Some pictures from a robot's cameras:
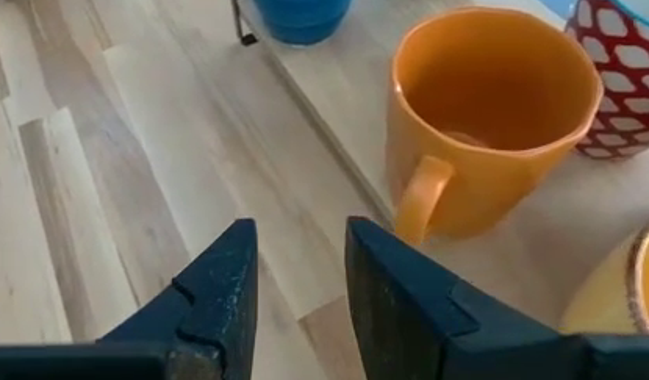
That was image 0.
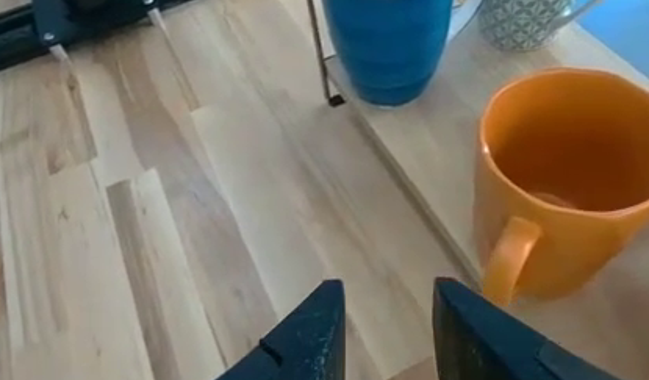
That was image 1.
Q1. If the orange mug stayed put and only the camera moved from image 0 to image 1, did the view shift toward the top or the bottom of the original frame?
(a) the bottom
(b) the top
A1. b

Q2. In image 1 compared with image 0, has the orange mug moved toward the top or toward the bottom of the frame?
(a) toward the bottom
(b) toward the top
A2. a

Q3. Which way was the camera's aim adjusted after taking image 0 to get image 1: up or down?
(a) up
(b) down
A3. a

